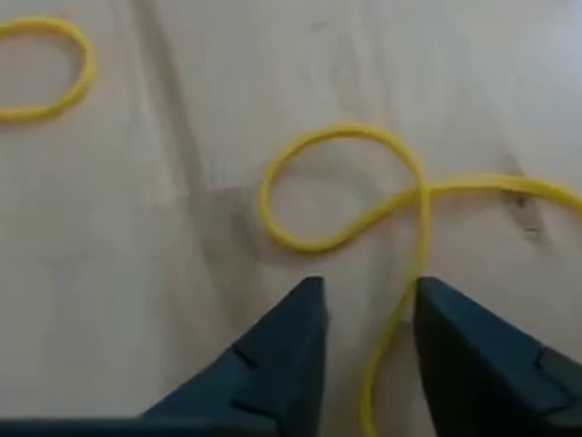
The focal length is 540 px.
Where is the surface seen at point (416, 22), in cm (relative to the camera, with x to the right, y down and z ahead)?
(3.1, -4.8, 13.1)

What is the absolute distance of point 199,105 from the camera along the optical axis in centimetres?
11.9

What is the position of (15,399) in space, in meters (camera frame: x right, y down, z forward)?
(-0.048, 0.032, 0.098)

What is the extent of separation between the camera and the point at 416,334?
104 mm

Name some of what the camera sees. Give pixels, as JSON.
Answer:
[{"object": "yellow rubber band", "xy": [347, 185]}]

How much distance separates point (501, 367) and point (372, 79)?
0.251 ft

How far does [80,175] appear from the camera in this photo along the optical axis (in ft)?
0.367

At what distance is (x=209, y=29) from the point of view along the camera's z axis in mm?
126

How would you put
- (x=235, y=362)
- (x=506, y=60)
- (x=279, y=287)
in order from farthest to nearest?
(x=506, y=60)
(x=279, y=287)
(x=235, y=362)

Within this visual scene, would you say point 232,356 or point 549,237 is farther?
point 549,237

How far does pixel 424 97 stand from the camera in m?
0.124

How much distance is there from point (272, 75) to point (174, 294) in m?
0.053

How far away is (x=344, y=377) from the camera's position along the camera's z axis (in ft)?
0.334

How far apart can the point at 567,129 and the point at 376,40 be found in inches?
1.96

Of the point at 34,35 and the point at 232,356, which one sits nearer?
the point at 232,356

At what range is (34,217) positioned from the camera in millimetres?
108

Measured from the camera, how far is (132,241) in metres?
0.108

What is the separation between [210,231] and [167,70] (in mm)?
39
